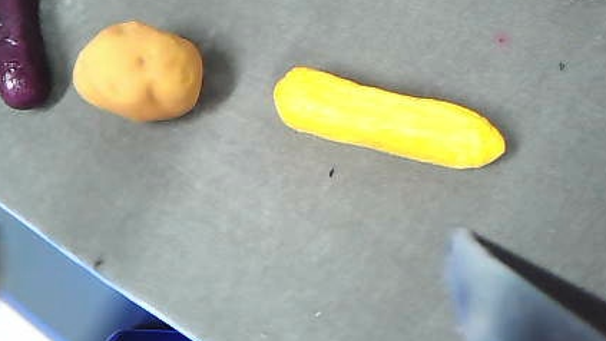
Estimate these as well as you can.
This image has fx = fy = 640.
Q: For someone facing the lens head-on, which arm, right or left, could reach the dark purple vegetable at pixel <16, 39> without crossing their body?
(A) right
(B) left
A: A
Q: After a quarter turn counterclockwise, is the long yellow bumpy vegetable at pixel <321, 103> below or above the dark purple vegetable at pixel <16, 39>?
(A) below
(B) above
A: B
Q: If the picture loses rows of pixels from its top, does the dark purple vegetable at pixel <16, 39> outlast the long yellow bumpy vegetable at pixel <321, 103>?
(A) no
(B) yes
A: A
